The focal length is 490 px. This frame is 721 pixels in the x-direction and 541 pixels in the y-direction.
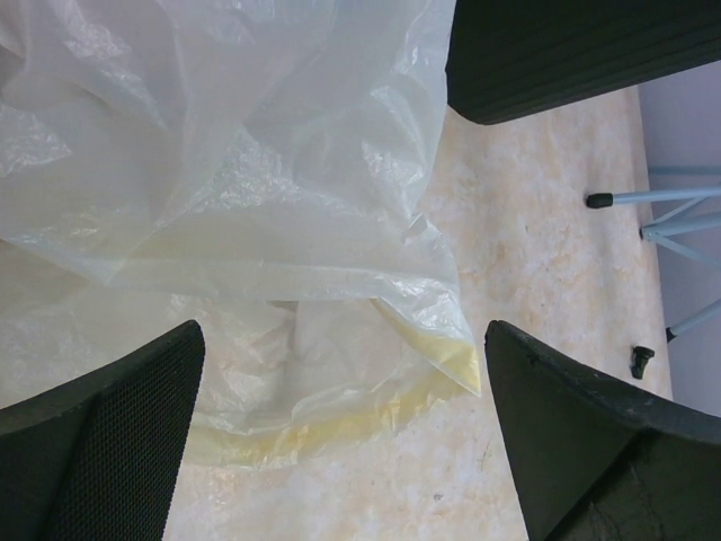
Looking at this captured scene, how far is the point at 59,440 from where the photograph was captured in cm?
7.3

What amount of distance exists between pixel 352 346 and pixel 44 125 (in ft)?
0.812

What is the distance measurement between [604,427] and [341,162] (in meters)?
0.150

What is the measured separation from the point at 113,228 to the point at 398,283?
0.368ft

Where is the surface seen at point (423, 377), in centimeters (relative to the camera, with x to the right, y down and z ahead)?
(3.3, 5.7, 26.0)

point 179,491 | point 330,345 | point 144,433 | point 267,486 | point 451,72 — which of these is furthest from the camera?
point 451,72

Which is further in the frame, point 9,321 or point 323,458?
point 323,458

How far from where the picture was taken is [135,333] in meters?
0.250

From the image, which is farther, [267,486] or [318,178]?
[267,486]

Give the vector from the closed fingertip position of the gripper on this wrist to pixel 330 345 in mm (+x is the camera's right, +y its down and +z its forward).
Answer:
(-16, 32, 182)

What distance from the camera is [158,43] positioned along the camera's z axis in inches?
4.80

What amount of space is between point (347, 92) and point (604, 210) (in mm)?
570

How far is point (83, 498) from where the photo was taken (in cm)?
8.0

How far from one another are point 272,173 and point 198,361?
0.094 meters

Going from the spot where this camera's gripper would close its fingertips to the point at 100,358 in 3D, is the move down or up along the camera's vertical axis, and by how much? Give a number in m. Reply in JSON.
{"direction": "down", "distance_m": 0.025}

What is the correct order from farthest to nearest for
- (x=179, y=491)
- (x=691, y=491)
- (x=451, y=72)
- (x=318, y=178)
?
(x=451, y=72), (x=179, y=491), (x=318, y=178), (x=691, y=491)

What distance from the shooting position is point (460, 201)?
443mm

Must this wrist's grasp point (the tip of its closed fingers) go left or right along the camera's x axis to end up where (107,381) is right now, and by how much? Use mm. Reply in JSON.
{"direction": "left", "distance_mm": 45}

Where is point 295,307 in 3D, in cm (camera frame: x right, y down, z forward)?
(-4.2, 2.4, 31.5)

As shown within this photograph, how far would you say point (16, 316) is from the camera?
0.215m

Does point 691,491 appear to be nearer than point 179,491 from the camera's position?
Yes

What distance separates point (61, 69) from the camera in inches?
4.68

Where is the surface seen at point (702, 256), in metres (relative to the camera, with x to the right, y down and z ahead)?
(0.488, -0.020, 0.704)

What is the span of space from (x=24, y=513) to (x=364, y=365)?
291 mm

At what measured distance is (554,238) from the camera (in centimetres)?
55.3

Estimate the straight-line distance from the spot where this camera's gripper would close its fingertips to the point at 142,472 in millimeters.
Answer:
67

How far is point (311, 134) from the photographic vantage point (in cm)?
19.9
